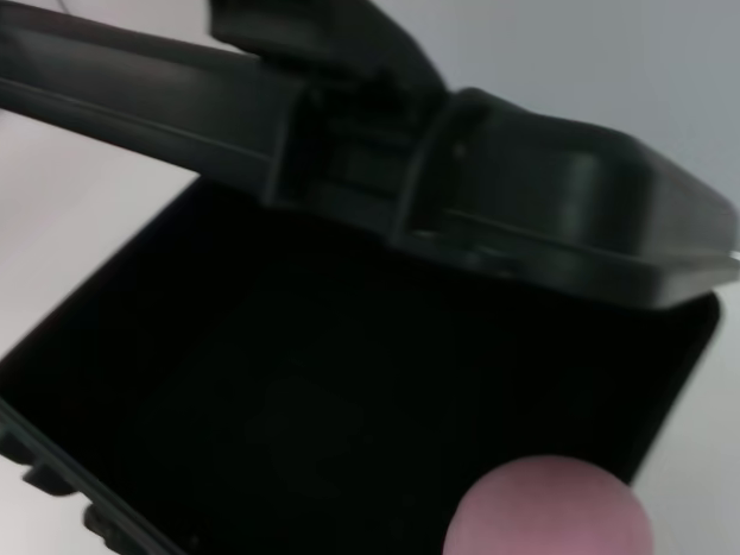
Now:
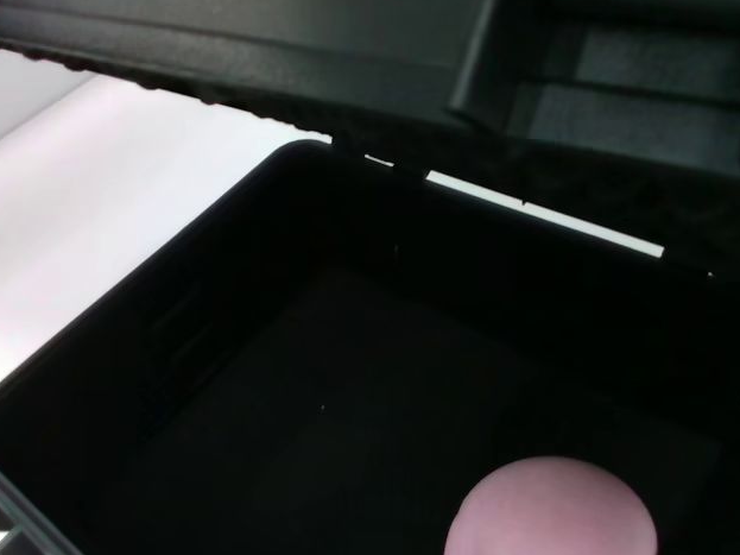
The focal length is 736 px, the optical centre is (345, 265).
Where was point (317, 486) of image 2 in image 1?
[285, 423]
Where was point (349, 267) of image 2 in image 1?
[311, 237]
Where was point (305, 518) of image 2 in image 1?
[275, 449]
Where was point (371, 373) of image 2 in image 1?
[329, 328]
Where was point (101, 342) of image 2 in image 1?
[97, 310]
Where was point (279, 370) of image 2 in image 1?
[251, 328]
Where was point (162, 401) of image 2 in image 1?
[151, 357]
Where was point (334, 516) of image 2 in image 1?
[299, 446]
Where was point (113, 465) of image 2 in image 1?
[113, 412]
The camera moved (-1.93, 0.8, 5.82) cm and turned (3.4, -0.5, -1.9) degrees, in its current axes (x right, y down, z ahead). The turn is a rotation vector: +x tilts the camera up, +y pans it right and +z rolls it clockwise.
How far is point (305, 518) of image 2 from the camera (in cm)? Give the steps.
Match in image 1: (275, 449)
Lens distortion: small
Without the rotation = (275, 449) rotated by (-3.4, 0.5, 1.9) degrees = (273, 494)
Shift in x = 273 − 305 = -32 px
Pixels from centre = 273 − 345 = -72 px
Depth = (focal length × move right − pixels from centre × move ahead) ÷ shift = (736 × (-1.93) − (-72) × 5.82) ÷ (-32) = (-1420.48 − (-419.04)) ÷ (-32) = -1001.44 ÷ (-32) = 31.3 cm
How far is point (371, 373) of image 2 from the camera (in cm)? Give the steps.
Match in image 1: (329, 328)
Lens distortion: small
Without the rotation = (329, 328) rotated by (-3.4, 0.5, 1.9) degrees = (333, 372)
Shift in x = 333 − 371 = -38 px
Pixels from centre = 333 − 345 = -12 px
Depth = (focal length × move right − pixels from centre × move ahead) ÷ shift = (736 × (-1.93) − (-12) × 5.82) ÷ (-38) = (-1420.48 − (-69.84)) ÷ (-38) = -1350.64 ÷ (-38) = 35.5 cm
